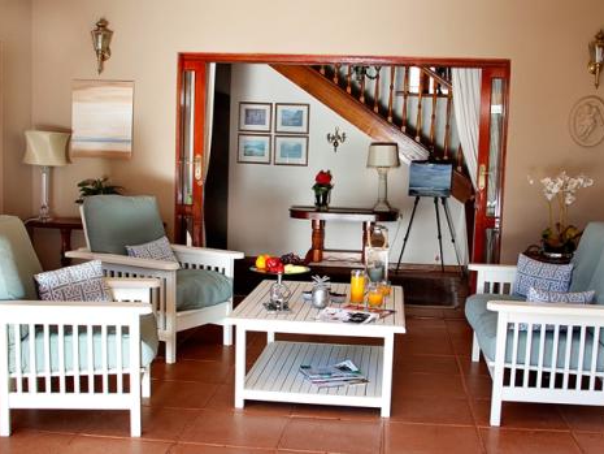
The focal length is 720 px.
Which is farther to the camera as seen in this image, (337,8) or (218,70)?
(218,70)

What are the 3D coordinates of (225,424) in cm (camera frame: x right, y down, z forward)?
(-35, 90, 332)

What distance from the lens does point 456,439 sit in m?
3.24

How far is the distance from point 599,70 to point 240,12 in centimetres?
268

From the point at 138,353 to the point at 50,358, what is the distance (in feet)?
1.22

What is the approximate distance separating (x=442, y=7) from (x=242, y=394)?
333cm

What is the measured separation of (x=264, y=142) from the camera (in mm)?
7689

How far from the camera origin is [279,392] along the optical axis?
3477 millimetres

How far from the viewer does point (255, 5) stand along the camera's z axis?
5.51 meters

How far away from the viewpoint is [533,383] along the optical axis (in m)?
4.01

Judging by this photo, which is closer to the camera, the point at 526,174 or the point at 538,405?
the point at 538,405

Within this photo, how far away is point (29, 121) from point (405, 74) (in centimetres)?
365

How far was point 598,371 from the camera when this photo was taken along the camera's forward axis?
3.36 meters

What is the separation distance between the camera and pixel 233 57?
5.56 metres

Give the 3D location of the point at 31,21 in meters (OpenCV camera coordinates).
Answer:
(-2.12, -1.61, 5.70)

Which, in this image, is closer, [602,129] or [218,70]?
[602,129]

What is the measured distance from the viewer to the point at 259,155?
25.3ft

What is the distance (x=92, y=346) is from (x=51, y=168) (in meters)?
3.09

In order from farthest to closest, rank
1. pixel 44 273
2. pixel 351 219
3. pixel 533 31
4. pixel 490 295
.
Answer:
pixel 351 219 > pixel 533 31 > pixel 490 295 > pixel 44 273

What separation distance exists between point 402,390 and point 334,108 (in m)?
4.14

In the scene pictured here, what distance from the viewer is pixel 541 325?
3.34 meters

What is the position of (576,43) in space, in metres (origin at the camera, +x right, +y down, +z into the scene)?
(2.00, -1.34, 5.28)

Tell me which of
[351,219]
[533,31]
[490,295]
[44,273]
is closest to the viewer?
[44,273]
